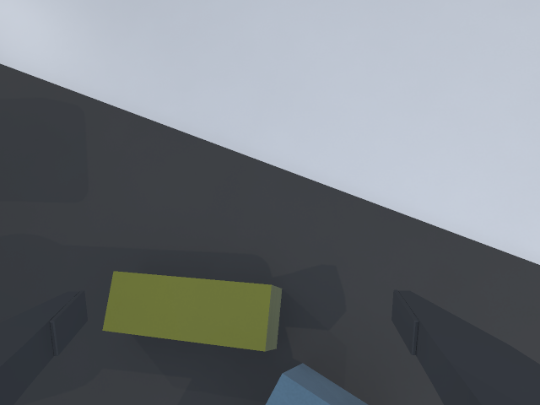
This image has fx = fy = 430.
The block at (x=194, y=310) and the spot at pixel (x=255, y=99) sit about eleven centimetres from each other.
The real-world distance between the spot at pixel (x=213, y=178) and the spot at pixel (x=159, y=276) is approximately five centimetres.
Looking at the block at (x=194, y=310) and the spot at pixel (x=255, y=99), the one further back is the spot at pixel (x=255, y=99).
